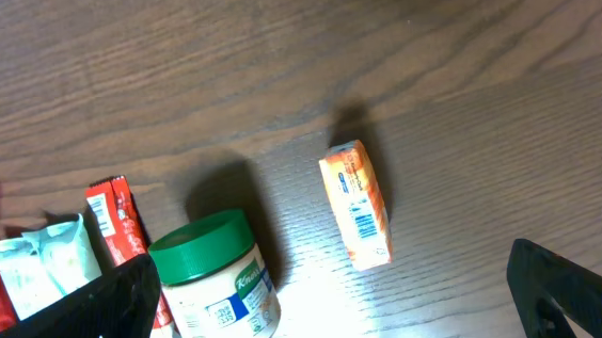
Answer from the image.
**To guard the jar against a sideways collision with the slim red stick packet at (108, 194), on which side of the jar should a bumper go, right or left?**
left

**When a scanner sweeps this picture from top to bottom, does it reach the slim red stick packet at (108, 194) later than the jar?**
no

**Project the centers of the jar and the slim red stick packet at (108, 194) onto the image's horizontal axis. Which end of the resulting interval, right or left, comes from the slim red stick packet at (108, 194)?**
left

